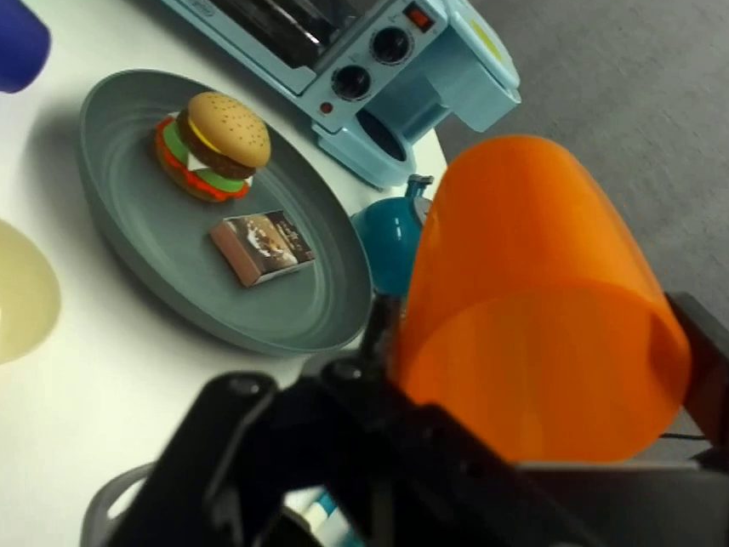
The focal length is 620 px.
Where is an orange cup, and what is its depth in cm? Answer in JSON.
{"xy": [525, 224], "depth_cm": 15.7}
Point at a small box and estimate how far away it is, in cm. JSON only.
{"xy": [262, 246], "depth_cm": 44.6}
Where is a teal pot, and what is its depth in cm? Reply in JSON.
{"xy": [389, 242], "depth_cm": 59.6}
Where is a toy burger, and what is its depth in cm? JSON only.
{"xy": [219, 142], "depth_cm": 42.8}
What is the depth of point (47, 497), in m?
0.27
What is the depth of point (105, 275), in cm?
36.1
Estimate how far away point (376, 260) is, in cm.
59.6
